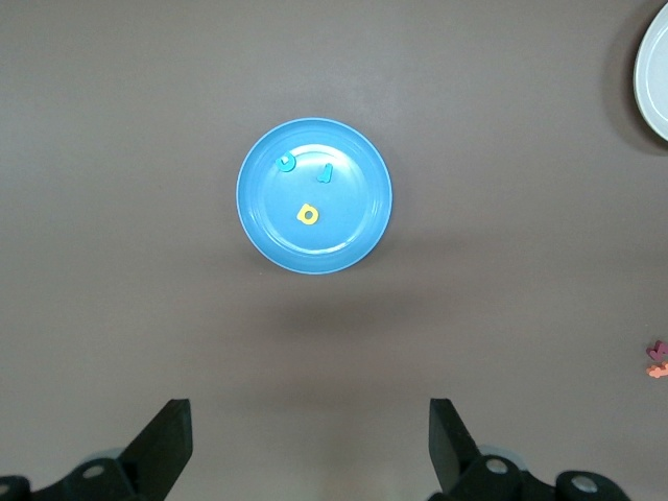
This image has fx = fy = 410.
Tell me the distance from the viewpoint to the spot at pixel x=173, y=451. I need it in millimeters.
135 mm
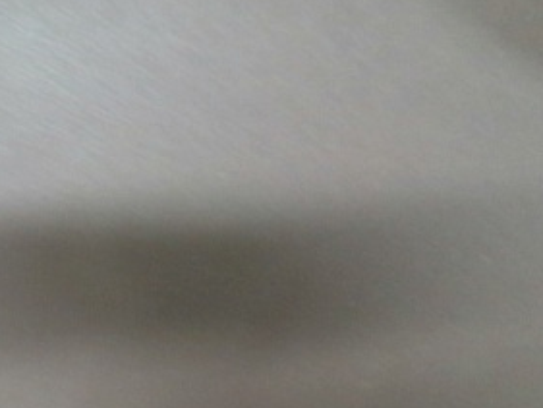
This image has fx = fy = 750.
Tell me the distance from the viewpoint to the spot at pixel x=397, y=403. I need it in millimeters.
172 mm
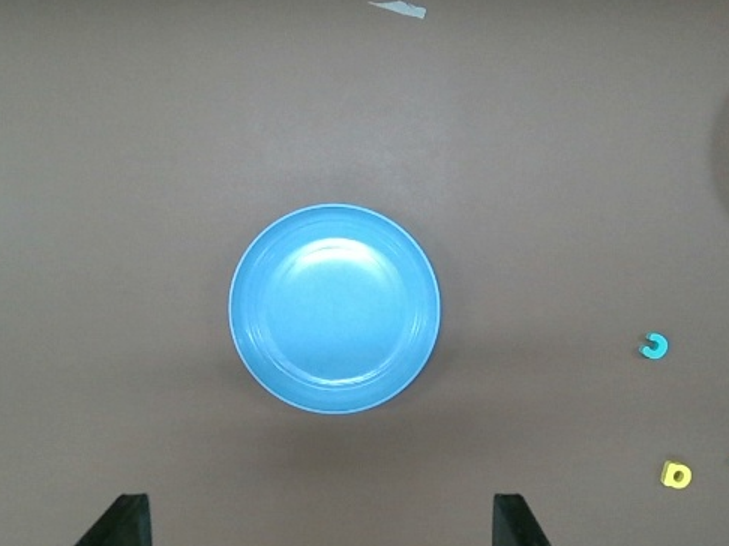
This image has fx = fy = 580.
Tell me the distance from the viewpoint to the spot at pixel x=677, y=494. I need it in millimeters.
576 mm
